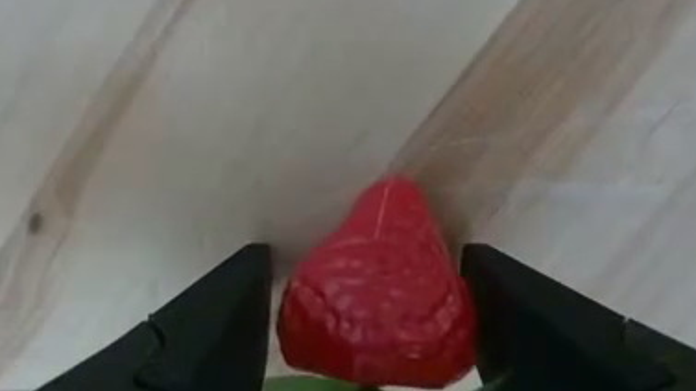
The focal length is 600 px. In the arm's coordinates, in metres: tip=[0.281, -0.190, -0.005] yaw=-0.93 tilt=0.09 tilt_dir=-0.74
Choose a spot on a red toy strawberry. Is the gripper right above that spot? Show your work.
Red toy strawberry: pixel (379, 303)
Spot straight below the gripper: (369, 275)
Error right in the picture ≈ -0.002 m
Error up in the picture ≈ 0.007 m (measured in the arm's xy plane; from this camera angle, the point appears below the landing spot)
Picture right, in the arm's axes = (cos(yaw), sin(yaw)) = (cos(-0.93), sin(-0.93)) = (0.598, -0.802)
Picture up, in the arm's axes = (-sin(yaw), cos(yaw)) = (0.802, 0.598)
Move = error right × picture right + error up × picture up = -0.002 × (0.598, -0.802) + 0.007 × (0.802, 0.598) = (0.004, 0.006) m
Goal = tip + move = (0.281, -0.190) + (0.004, 0.006) = (0.285, -0.184) m
Length of the move = √(0.004² + 0.006²) = 0.007 m
Lined up (within 0.02 m)? 0.007 < 0.02, so yes
